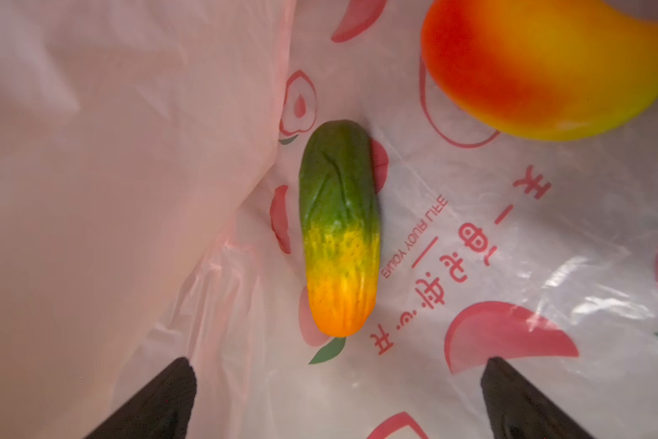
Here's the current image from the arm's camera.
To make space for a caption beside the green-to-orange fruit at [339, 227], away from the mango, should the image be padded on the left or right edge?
Left
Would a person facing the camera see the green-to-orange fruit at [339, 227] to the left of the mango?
No
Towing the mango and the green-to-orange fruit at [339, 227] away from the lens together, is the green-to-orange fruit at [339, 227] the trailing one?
No
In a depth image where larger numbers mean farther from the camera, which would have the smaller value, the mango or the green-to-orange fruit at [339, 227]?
The mango
